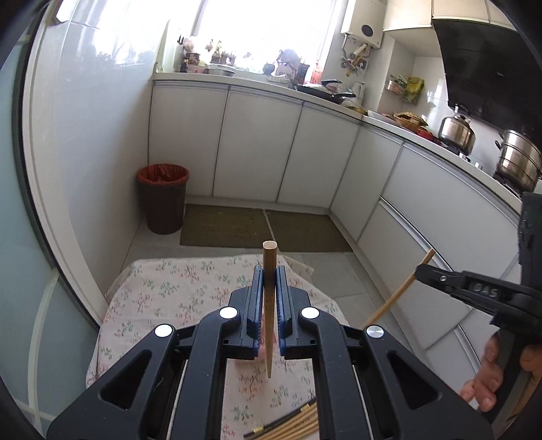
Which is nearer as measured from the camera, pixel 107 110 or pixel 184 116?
pixel 107 110

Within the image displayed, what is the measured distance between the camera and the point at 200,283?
0.491 metres

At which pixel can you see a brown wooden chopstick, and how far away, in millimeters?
[269, 261], 115 millimeters

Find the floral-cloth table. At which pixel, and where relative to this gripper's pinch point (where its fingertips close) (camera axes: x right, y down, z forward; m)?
(163, 291), offset (-0.265, 0.137, 0.312)

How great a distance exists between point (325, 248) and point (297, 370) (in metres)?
0.881

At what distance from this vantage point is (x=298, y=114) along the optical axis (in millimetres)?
1020

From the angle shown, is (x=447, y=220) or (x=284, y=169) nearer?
(x=447, y=220)

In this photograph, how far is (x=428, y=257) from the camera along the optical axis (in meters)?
0.173

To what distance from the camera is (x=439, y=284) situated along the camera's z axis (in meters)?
0.131

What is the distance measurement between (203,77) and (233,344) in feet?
3.564

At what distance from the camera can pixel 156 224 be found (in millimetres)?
936

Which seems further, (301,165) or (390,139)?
(301,165)

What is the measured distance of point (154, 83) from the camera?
748 millimetres

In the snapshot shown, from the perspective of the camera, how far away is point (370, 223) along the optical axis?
40.89 inches

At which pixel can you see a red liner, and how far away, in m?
[164,176], 0.976 m

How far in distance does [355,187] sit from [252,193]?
0.630m

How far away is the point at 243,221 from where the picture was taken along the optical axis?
1.227m

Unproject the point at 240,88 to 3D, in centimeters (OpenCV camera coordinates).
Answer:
(-15.4, -66.4, 87.8)

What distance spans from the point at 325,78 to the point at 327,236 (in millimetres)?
1258

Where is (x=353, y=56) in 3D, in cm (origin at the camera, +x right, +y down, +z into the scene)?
(66.6, -133.7, 119.8)
